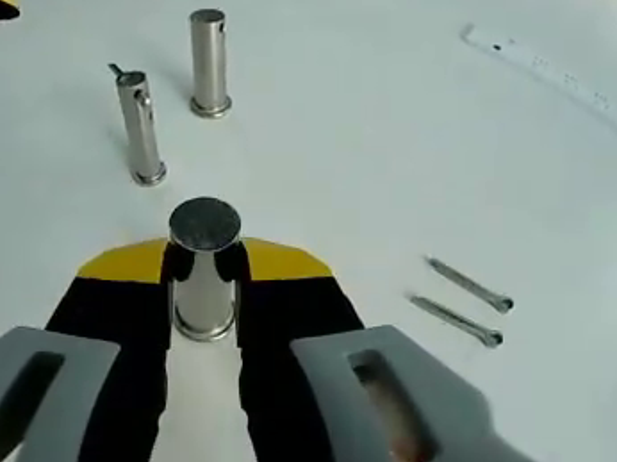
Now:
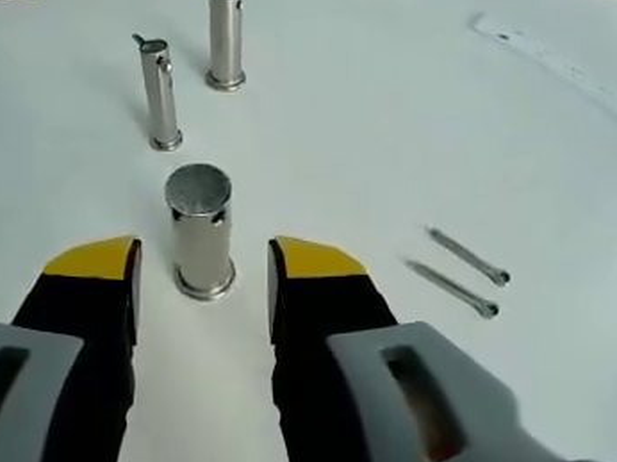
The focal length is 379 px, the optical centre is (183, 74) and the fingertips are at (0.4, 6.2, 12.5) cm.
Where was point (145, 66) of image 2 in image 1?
[123, 100]
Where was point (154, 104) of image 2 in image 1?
[134, 138]
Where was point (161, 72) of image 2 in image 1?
[140, 105]
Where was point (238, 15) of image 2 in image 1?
[221, 38]
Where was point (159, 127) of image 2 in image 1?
[141, 161]
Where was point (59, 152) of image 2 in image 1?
[39, 186]
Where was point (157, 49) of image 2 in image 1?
[135, 81]
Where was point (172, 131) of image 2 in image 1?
[154, 164]
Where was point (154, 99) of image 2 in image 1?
[134, 132]
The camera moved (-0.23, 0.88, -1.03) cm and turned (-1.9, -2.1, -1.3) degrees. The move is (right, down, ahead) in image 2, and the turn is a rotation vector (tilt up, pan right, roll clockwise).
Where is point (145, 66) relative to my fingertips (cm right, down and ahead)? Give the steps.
Same point in image 1: (123, 100)
Lens distortion: small
Without the rotation = (123, 100) rotated by (1.9, 2.1, 1.3) degrees = (137, 86)
Shift in y = 86 - 66 = 20 px
Pixels from centre = 86 - 74 = 12 px
Depth = (focal length × move down - pixels from centre × move ahead) / shift = (379 × 0.88 - 12 × (-1.03)) / 20 = (333.52 - (-12.36)) / 20 = 345.88 / 20 = 17.3 cm
Right of the camera = (x - centre x) × depth / focal length = (145 - 183) × 17.3 / 379 = -1.7 cm
Down from the camera = (y - centre y) × depth / focal length = (66 - 74) × 17.3 / 379 = -0.4 cm
Offset = (right, down, depth) - fingertips = (-1.7, -0.4, 17.3) - (0.4, 6.2, 12.5) = (-2.1, -6.6, 4.8) cm
Between the fingers? no
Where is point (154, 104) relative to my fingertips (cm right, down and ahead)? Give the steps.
Same point in image 1: (134, 138)
Lens distortion: small
Without the rotation = (134, 138) rotated by (1.9, 2.1, 1.3) degrees = (147, 124)
Shift in y = 124 - 104 = 20 px
Pixels from centre = 124 - 74 = 50 px
Depth = (focal length × move down - pixels from centre × move ahead) / shift = (379 × 0.88 - 50 × (-1.03)) / 20 = (333.52 - (-51.5)) / 20 = 385.02 / 20 = 19.3 cm
Right of the camera = (x - centre x) × depth / focal length = (154 - 183) × 19.3 / 379 = -1.5 cm
Down from the camera = (y - centre y) × depth / focal length = (104 - 74) × 19.3 / 379 = 1.5 cm
Offset = (right, down, depth) - fingertips = (-1.5, 1.5, 19.3) - (0.4, 6.2, 12.5) = (-1.9, -4.7, 6.8) cm
Between the fingers? no
